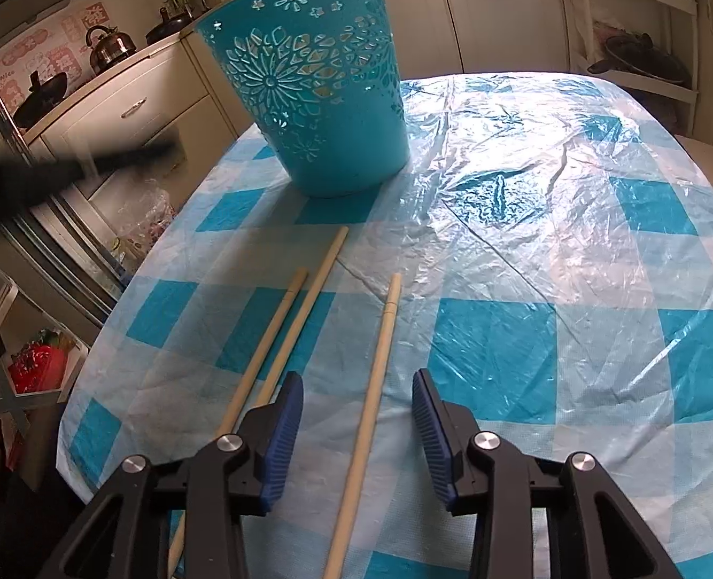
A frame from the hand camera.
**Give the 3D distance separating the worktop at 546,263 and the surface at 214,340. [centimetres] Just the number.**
19.7

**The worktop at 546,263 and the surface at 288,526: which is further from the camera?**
worktop at 546,263

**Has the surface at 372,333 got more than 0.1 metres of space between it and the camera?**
yes

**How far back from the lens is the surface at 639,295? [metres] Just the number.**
0.122

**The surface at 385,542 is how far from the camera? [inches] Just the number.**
3.7

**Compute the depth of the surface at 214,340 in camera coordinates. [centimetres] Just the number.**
18.8

